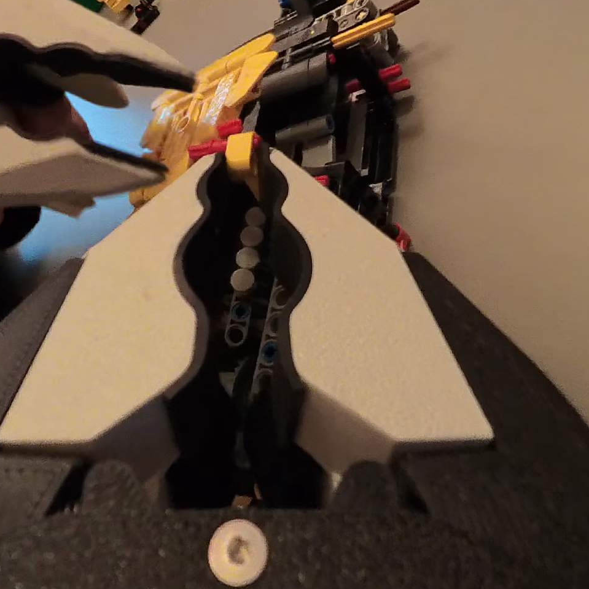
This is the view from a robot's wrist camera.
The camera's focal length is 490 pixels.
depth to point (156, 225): 10 centimeters.
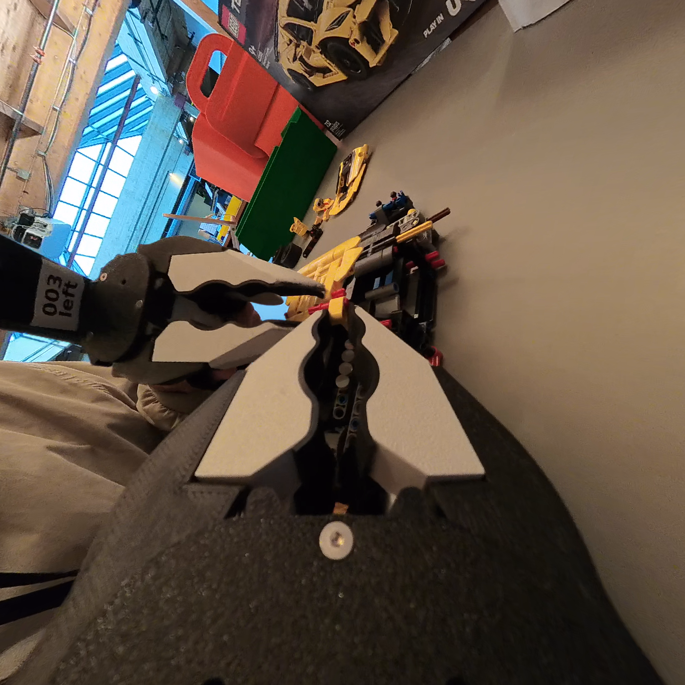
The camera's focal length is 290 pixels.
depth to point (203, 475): 6 centimeters.
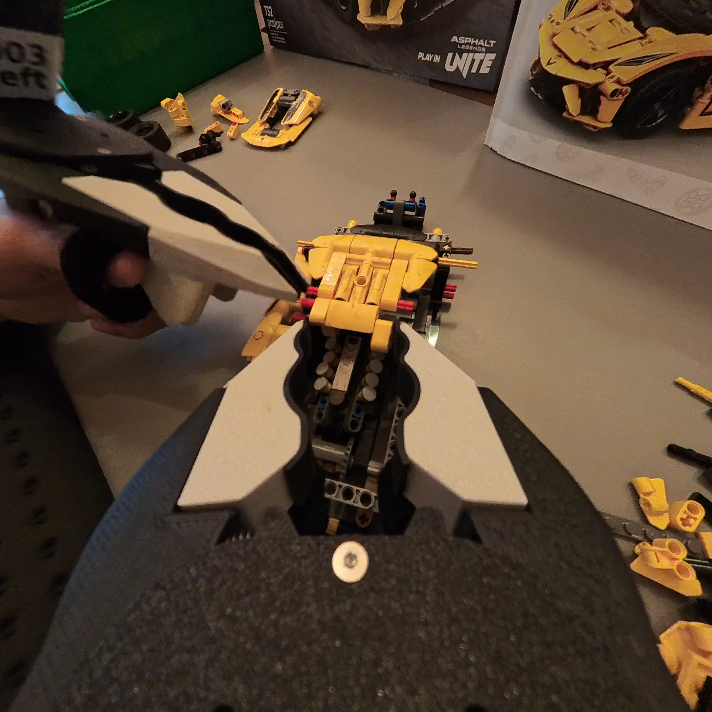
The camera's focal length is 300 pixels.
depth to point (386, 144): 32 centimeters.
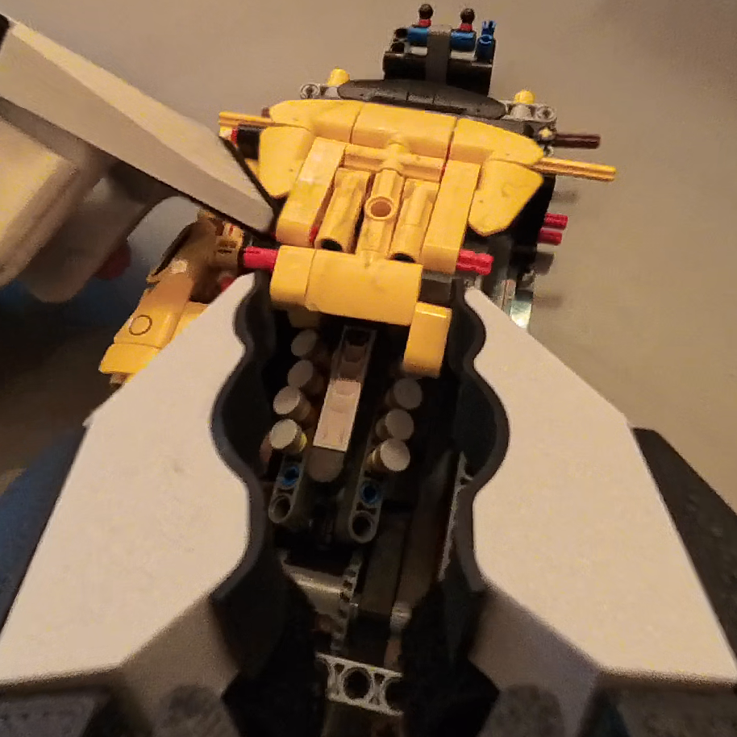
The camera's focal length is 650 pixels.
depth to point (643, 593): 7 centimeters.
